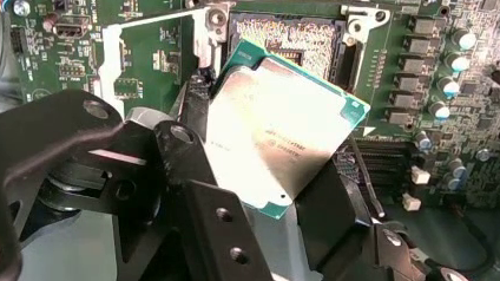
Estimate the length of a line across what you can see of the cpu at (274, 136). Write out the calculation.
True size ≈ 4.1 cm
Edges: (208, 101), (324, 162)
Size in the image = sqrt((324 - 208)^2 + (162 - 101)^2) = 131 px
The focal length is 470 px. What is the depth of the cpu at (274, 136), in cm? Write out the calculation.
Depth = focal length * true size / size in the image = 470 * 4.1 / 131 = 14.7 cm
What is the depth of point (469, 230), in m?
0.285
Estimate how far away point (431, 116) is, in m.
0.267
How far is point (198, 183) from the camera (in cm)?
9.7
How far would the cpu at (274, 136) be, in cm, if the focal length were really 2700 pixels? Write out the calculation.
Depth = focal length * true size / size in the image = 2700 * 4.1 / 131 = 84.5 cm
